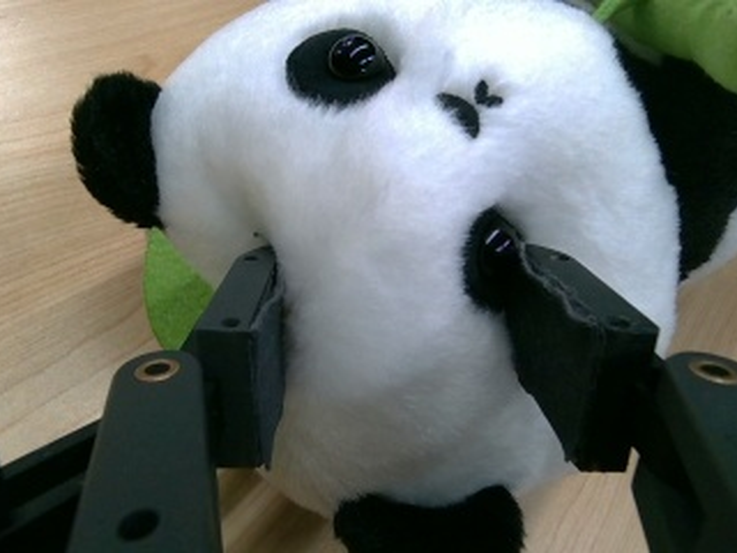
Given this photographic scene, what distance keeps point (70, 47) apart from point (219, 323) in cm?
18.6

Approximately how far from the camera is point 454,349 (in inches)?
3.83

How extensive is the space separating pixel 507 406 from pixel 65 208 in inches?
5.75

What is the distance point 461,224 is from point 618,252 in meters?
0.036

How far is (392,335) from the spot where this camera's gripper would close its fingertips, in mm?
18

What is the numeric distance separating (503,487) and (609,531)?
0.085 metres

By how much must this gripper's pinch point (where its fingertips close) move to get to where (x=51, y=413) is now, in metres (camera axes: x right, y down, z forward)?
(-0.088, 0.029, 0.012)

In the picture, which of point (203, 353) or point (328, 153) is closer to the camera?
point (203, 353)

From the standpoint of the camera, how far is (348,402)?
3.97 inches

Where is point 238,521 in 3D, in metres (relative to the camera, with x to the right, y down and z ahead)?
(-0.034, 0.064, 0.128)

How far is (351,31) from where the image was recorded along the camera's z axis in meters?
0.100

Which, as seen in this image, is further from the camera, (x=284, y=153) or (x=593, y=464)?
(x=284, y=153)

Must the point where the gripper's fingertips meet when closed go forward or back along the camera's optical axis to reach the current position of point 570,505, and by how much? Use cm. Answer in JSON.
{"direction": "forward", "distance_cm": 5.3}

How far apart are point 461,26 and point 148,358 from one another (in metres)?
0.082

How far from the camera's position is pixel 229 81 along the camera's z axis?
0.105 meters

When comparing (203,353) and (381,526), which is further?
(381,526)

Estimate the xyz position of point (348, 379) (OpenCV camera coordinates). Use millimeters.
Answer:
(-4, 20, 99)

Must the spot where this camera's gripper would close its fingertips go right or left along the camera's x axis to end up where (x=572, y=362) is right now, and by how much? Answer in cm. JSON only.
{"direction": "right", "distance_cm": 2.3}

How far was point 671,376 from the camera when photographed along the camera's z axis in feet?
0.211

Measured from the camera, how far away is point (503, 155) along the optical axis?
3.80 inches

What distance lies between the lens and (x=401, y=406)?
9.9 centimetres

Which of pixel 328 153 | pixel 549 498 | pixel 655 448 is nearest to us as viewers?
pixel 655 448

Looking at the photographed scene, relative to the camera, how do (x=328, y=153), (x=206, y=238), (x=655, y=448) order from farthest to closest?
(x=206, y=238) → (x=328, y=153) → (x=655, y=448)

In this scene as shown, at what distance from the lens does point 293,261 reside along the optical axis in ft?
0.321

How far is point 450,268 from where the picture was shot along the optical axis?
0.313 feet

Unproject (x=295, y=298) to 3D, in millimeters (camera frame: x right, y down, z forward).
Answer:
(-14, 4, 97)

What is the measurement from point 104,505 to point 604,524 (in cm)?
17.0
